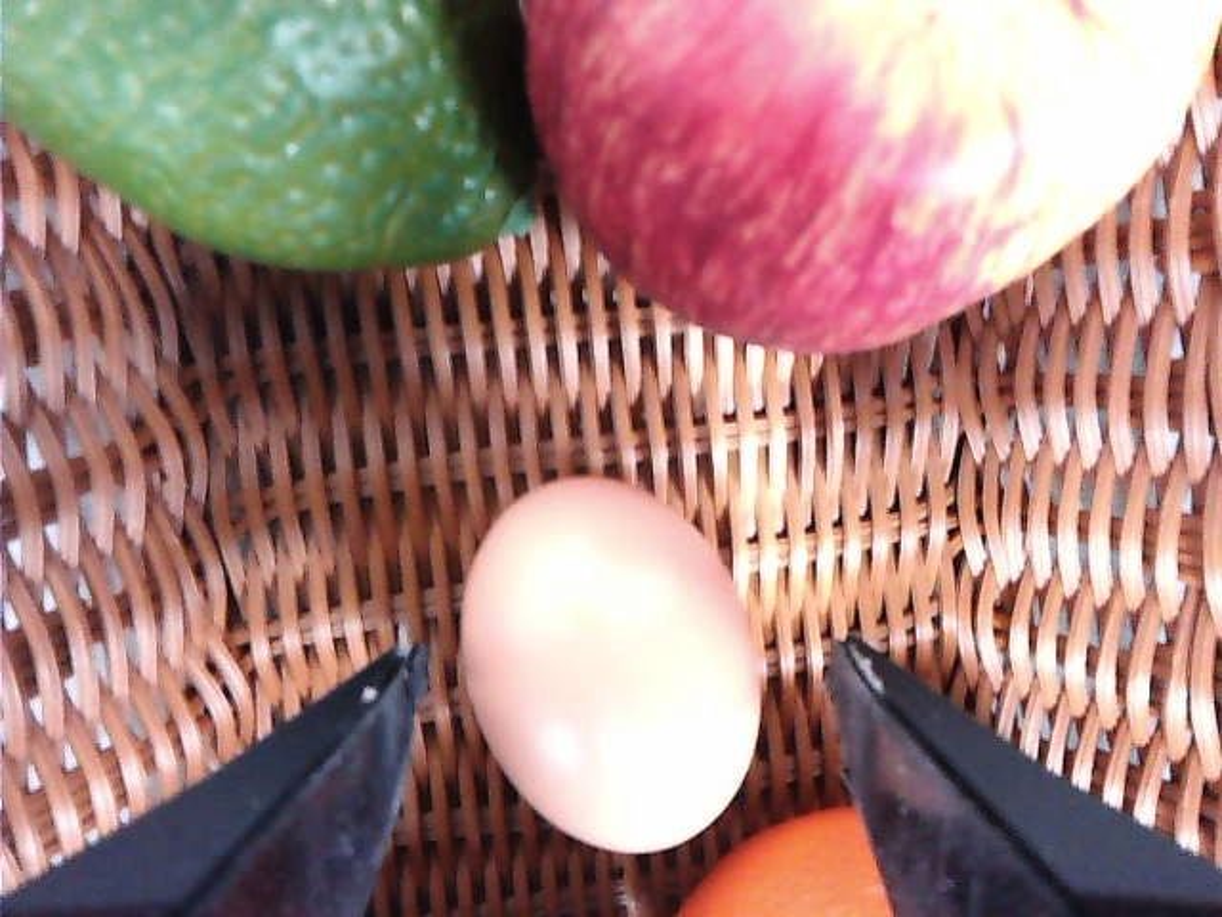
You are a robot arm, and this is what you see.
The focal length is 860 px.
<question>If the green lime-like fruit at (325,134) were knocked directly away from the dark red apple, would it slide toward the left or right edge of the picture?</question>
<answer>Left.</answer>
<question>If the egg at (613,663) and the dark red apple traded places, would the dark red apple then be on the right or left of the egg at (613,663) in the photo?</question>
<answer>Left.</answer>
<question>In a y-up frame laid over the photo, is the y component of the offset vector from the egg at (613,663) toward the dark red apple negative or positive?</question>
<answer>Positive.</answer>
